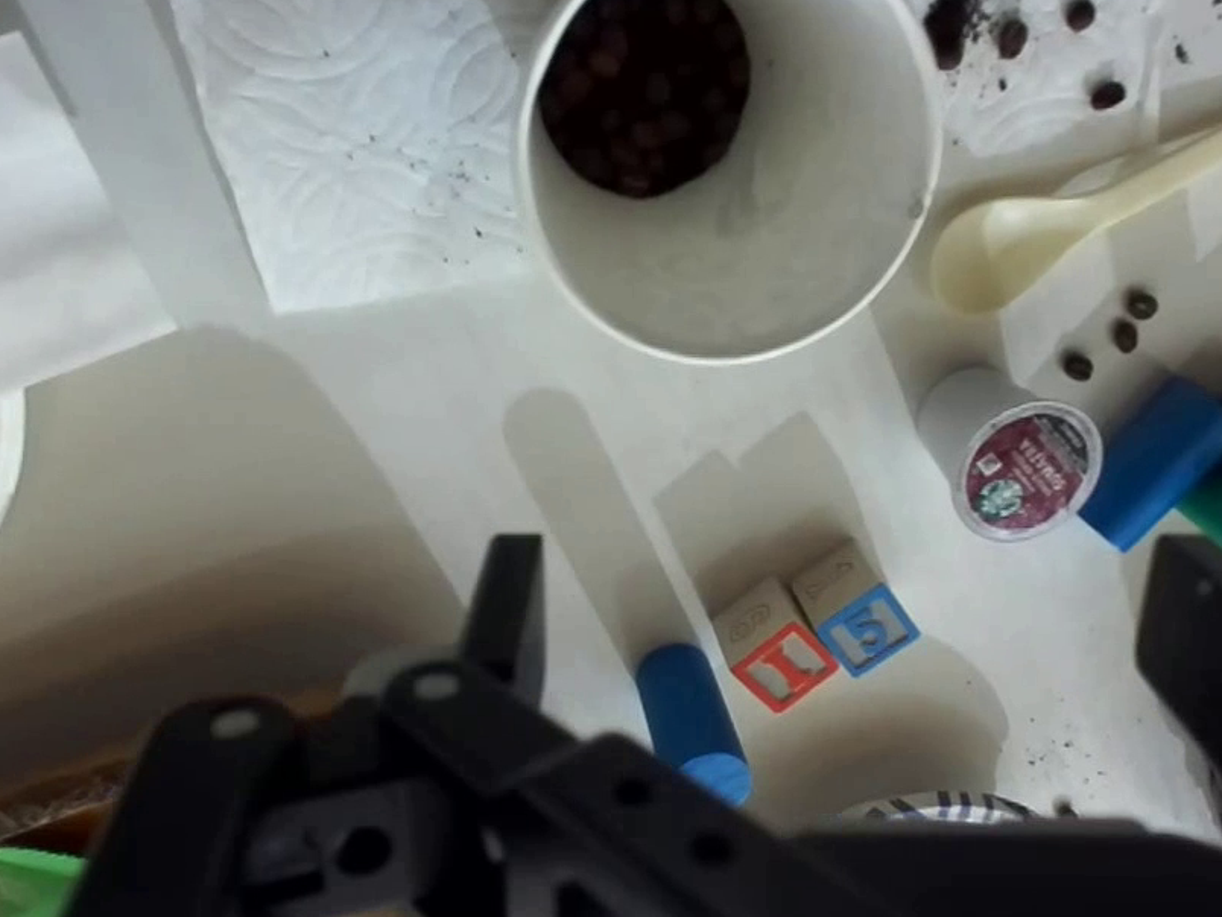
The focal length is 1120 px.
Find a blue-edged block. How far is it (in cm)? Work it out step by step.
Pixel: (870, 630)
Opposite edges: (818, 562), (885, 660)
Span in pixels = sqrt((885 - 818)**2 + (660 - 562)**2) = 119 px
Real span ~ 4.1 cm
Distance from the camera = focal length * real span / span in pixels = 1120 * 4.1 / 119 = 38.6 cm
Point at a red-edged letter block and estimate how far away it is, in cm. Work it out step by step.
Pixel: (783, 666)
Opposite edges: (739, 600), (803, 696)
Span in pixels = sqrt((803 - 739)**2 + (696 - 600)**2) = 115 px
Real span ~ 4.0 cm
Distance from the camera = focal length * real span / span in pixels = 1120 * 4.0 / 115 = 39.0 cm
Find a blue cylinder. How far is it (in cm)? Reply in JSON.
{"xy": [690, 706], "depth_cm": 38.4}
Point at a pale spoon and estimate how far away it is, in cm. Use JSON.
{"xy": [1002, 251], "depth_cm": 36.2}
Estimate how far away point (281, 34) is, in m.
0.297
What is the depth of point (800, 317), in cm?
24.7
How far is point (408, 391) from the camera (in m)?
0.352
